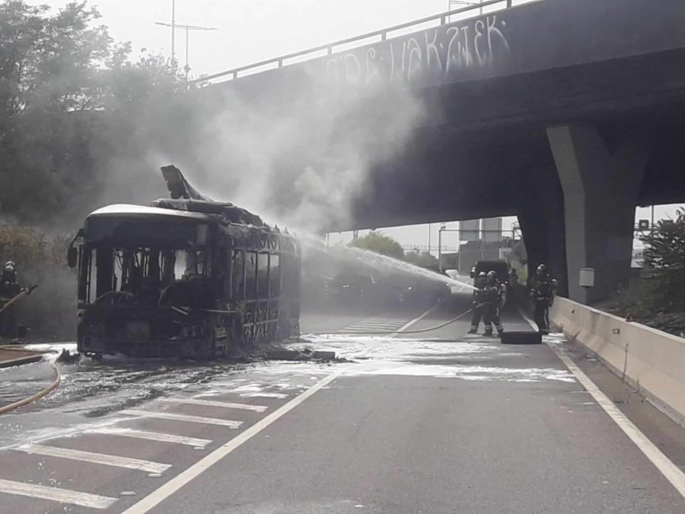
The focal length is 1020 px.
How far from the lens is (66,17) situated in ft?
121

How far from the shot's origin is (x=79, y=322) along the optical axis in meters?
16.5

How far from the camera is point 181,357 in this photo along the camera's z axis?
16375mm

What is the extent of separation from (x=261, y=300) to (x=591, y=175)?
21728 mm

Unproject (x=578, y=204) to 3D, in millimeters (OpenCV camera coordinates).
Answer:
(8820, -1964, 38156)

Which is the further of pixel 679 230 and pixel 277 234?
pixel 679 230

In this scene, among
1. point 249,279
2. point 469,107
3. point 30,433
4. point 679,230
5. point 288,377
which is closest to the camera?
point 30,433

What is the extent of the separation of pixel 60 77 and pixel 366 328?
14729mm

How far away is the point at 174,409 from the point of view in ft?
38.2

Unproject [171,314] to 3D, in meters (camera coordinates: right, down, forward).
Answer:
(-2.70, 0.90, 16.11)

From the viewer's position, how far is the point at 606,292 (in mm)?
39250

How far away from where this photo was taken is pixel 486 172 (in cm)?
4791

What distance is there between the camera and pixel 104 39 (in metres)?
37.3

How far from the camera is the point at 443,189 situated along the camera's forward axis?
50375mm

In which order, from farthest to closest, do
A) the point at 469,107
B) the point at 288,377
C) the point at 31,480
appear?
the point at 469,107 > the point at 288,377 > the point at 31,480

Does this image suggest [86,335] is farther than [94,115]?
No

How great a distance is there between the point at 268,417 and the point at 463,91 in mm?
23724

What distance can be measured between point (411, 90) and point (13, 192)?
13740mm

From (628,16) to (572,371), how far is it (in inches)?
602

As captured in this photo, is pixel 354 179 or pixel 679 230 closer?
pixel 679 230

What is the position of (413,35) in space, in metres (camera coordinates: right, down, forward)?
(2.32, -7.25, 33.50)

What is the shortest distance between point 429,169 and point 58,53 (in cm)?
1603

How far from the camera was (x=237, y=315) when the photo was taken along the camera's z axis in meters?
17.2
